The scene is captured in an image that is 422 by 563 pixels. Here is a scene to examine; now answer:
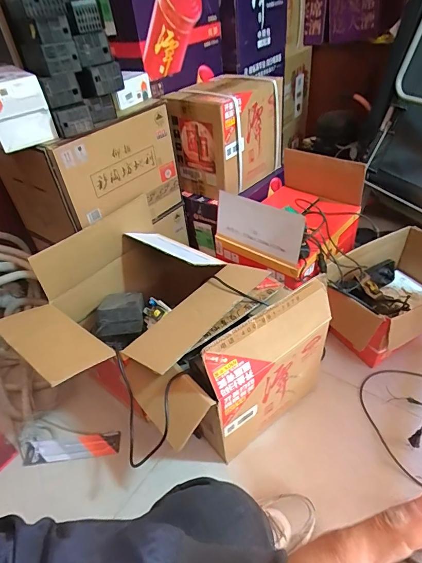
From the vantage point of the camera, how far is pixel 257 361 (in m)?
0.686

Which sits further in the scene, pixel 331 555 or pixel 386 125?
pixel 386 125

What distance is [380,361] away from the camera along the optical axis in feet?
3.326

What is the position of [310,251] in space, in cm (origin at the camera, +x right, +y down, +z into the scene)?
(26.8, -8.0, 96.6)

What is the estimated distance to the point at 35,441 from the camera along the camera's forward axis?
0.907m

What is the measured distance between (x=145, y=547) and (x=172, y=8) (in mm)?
1208

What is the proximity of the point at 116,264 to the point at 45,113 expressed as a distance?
0.417m

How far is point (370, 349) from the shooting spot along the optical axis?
941mm

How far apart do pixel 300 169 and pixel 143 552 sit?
1083 mm

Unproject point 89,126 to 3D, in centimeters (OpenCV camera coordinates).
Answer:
(-27.0, -34.5, 79.7)

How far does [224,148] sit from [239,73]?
373mm

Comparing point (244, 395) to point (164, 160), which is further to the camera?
point (164, 160)

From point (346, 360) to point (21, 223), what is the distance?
103.6 centimetres

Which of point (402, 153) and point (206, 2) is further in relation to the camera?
point (402, 153)

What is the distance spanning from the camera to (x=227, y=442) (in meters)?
0.775

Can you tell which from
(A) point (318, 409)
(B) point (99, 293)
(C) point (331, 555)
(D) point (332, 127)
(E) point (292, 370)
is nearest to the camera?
(C) point (331, 555)

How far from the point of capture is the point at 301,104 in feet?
5.568

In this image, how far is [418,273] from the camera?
1.236m

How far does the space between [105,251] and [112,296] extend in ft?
0.433

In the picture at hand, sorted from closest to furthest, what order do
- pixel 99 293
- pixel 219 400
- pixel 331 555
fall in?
pixel 331 555 < pixel 219 400 < pixel 99 293

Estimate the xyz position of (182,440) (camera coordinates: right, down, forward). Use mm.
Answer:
(-52, 296, 666)

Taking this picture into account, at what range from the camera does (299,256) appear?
0.913m

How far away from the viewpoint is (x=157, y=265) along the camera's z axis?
1057 millimetres
